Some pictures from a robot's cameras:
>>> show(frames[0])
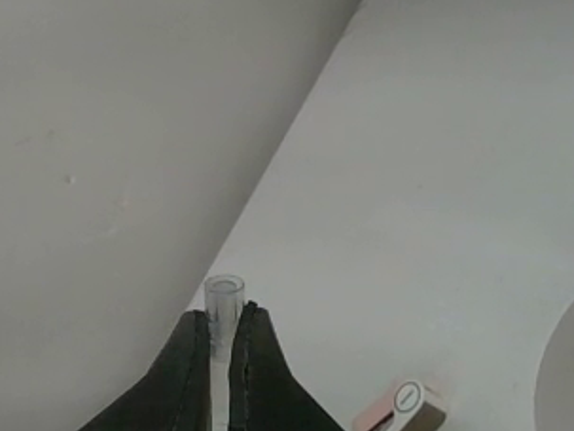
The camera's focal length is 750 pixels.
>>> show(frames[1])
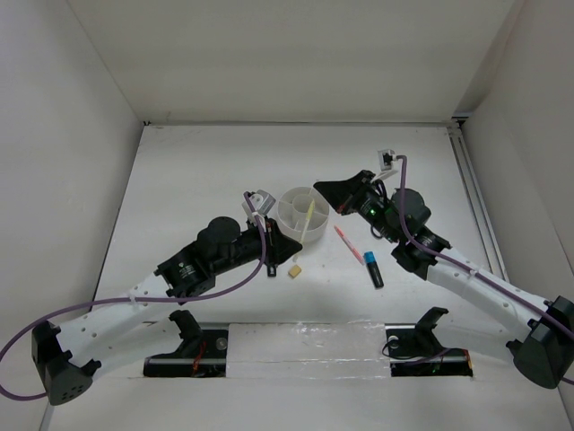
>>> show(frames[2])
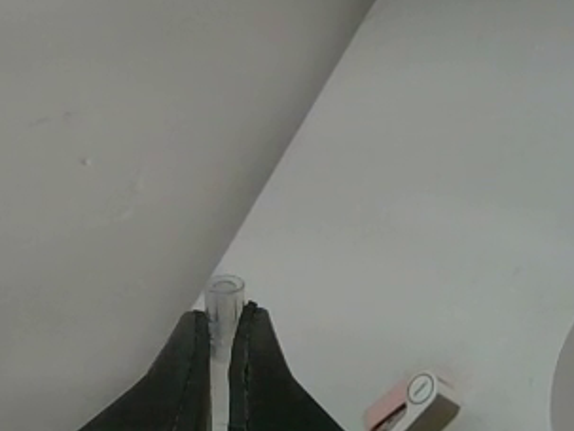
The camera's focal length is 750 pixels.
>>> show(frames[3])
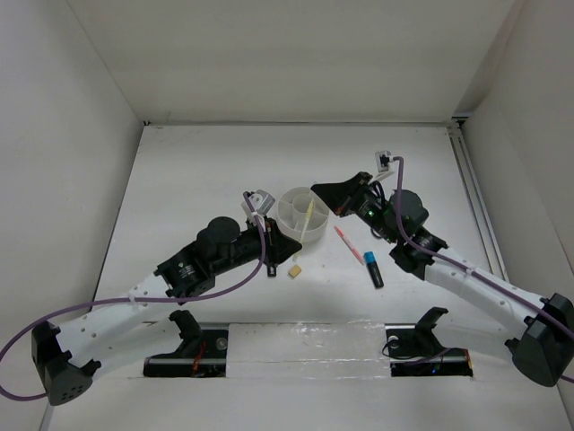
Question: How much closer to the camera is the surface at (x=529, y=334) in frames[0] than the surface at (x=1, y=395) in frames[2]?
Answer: 0.273 metres.

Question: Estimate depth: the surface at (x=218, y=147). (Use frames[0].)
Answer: 0.820 metres.

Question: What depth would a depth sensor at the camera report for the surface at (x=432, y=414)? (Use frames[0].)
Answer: 0.473 metres.

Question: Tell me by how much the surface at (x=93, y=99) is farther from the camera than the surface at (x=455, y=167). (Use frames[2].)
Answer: 0.148 metres.

